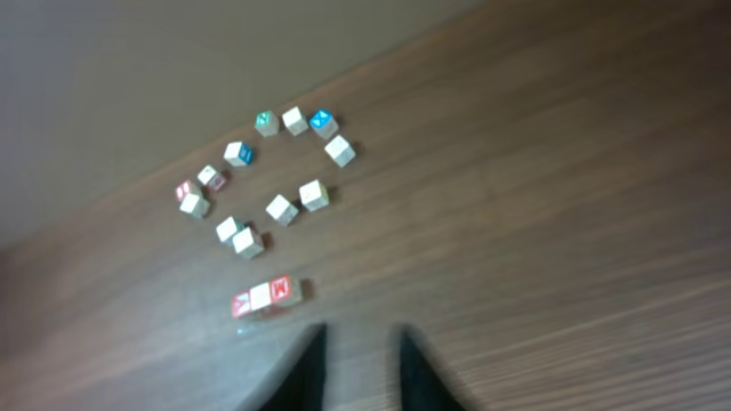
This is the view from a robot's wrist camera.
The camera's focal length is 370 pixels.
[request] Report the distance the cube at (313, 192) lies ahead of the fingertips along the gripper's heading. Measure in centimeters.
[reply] The fingertips would draw even with the cube at (313, 192) after a forward move of 42.0 cm.
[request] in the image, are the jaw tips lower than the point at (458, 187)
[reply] Yes.
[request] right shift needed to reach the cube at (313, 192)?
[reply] No.
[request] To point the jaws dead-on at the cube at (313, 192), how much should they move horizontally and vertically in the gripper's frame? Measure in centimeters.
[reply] The sideways and vertical offset from the gripper's axis to the cube at (313, 192) is 7.3 cm to the left and 13.4 cm down.
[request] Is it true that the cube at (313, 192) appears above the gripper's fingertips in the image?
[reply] Yes.
